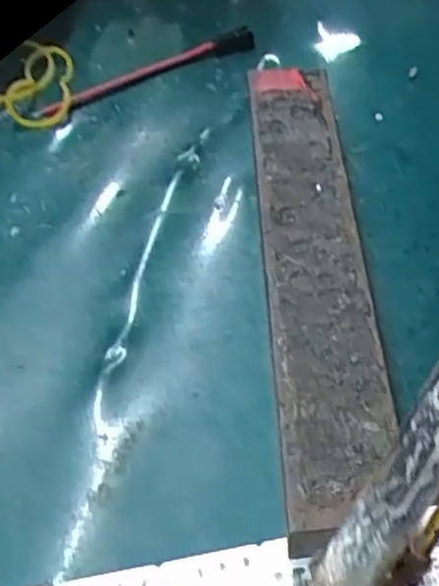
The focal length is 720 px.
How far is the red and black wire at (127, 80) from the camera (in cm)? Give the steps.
Edge pixels: (40, 111), (254, 39)
Physical size ≈ 9.6 cm
Size in the image = √((254 - 40)² + (111 - 39)²) = 226 px
Distance = focal length · physical size / size in the image = 720 · 9.6 / 226 = 30.6 cm
